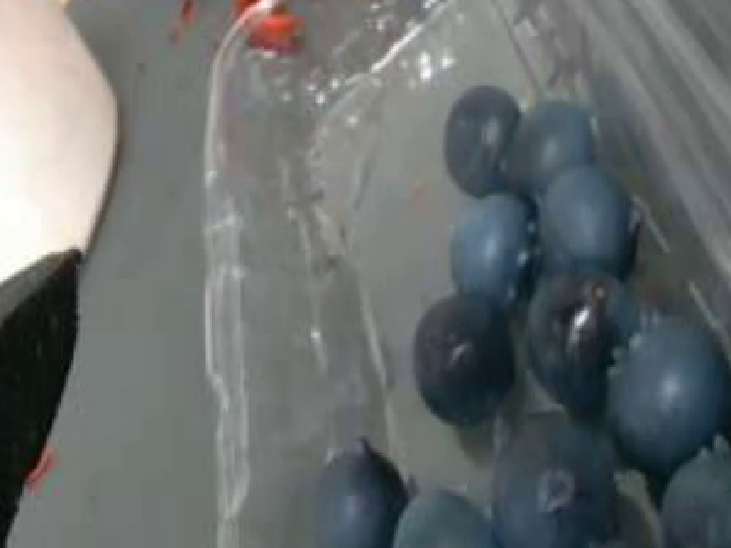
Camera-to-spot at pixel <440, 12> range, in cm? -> around 25.0 cm
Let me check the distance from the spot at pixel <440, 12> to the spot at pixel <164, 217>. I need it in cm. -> around 12.2 cm
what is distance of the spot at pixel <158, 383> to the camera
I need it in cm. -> around 26.0 cm
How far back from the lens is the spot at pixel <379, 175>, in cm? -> around 23.6 cm
